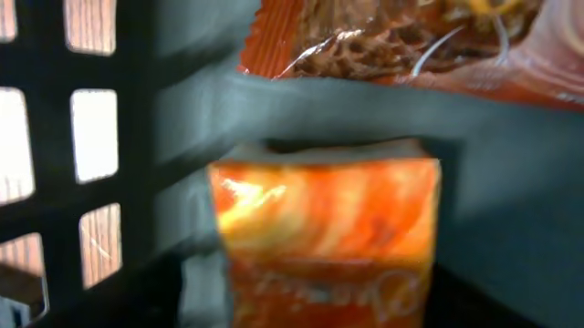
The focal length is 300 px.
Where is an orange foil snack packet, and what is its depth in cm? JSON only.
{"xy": [327, 228], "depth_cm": 7.0}
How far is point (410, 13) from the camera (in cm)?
6.3
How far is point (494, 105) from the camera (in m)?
0.08
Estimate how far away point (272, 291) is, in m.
0.07
